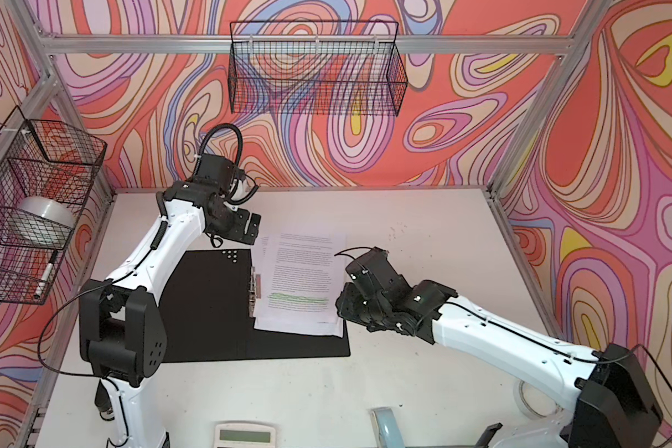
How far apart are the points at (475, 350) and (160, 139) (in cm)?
94.9
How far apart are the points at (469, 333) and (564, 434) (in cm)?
15.1
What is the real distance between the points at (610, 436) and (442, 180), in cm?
95.5
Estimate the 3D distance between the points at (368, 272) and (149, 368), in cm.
34.4
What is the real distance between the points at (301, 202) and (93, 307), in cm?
84.1
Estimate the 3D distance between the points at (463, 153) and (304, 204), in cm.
49.3
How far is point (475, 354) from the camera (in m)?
0.539
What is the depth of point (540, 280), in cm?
108.5
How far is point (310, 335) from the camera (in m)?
0.954
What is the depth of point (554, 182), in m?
1.021
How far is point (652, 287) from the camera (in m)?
0.739
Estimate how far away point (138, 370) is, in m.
0.509
